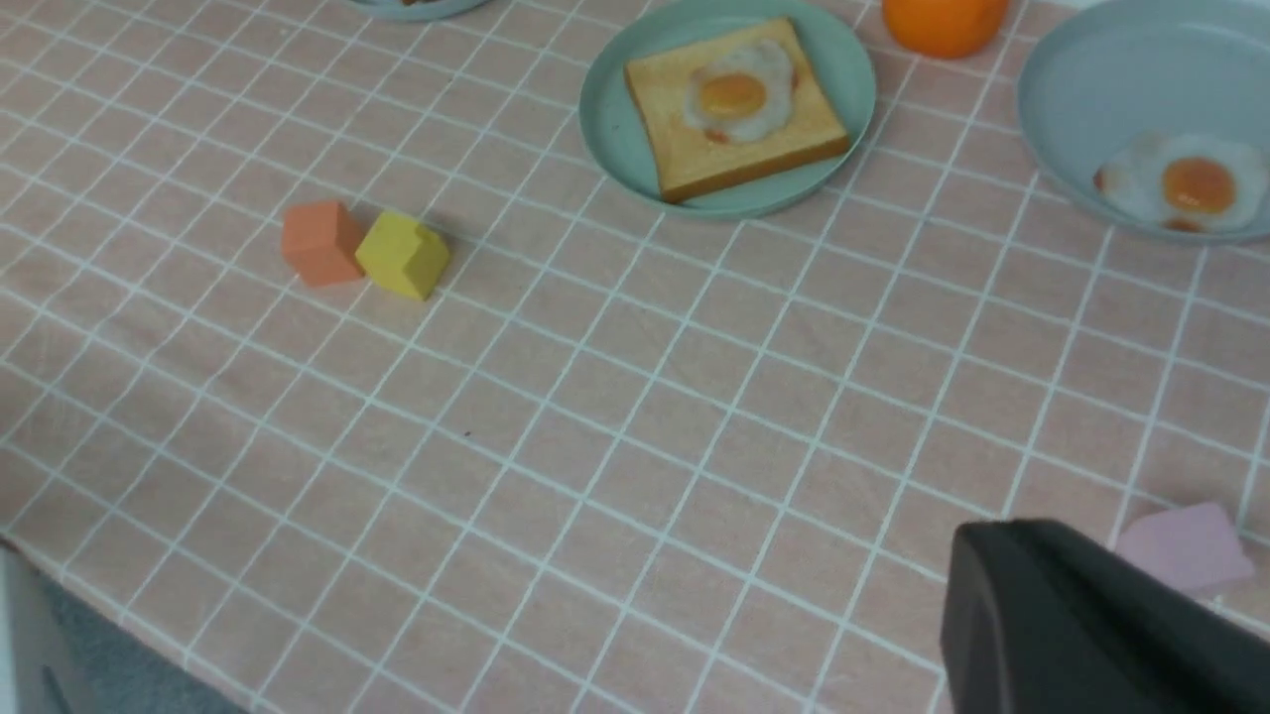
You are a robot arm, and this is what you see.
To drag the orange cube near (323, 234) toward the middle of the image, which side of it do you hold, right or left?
right
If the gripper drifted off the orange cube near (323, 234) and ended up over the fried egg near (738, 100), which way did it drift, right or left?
right
